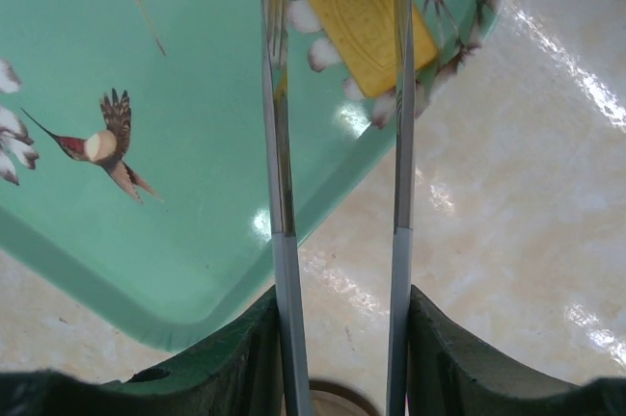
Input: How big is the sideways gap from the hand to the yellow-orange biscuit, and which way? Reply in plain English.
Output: 0.3 centimeters to the right or so.
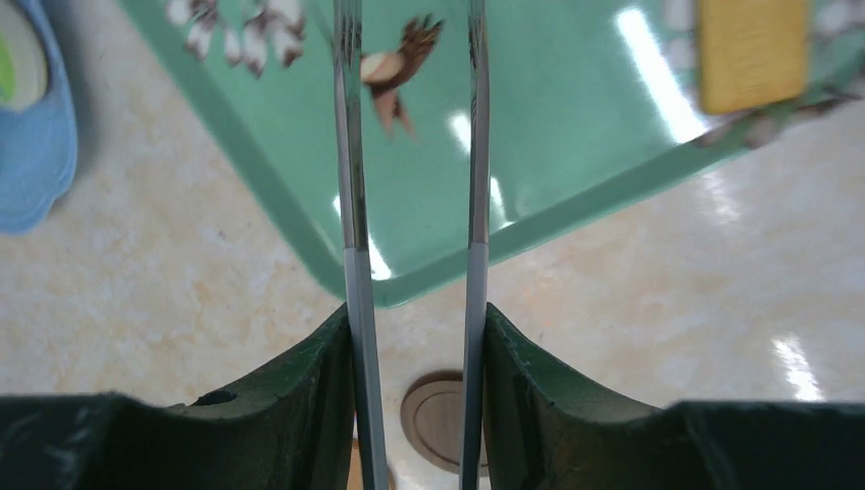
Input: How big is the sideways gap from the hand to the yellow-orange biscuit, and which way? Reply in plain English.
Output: 13.0 centimeters to the right or so.
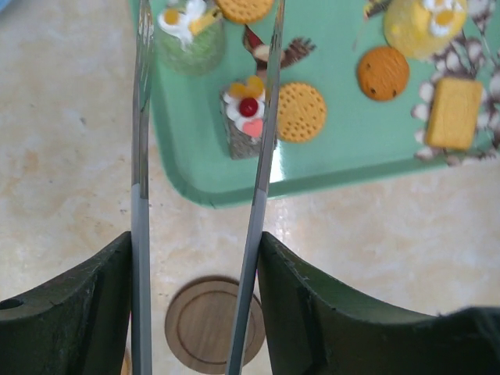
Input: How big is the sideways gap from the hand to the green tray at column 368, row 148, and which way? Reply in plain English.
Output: 14.2 centimeters to the right or so.
